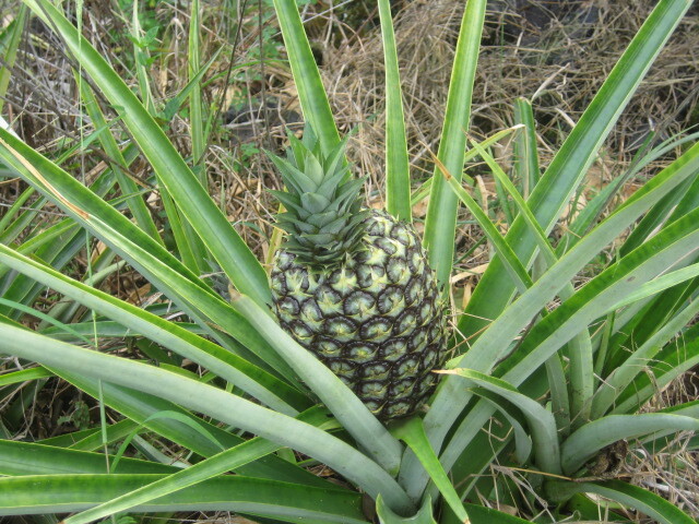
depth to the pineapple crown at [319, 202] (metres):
0.800
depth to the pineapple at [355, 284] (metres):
0.812
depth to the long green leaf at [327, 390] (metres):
0.766
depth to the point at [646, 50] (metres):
0.874
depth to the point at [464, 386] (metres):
0.809
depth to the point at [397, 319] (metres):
0.826
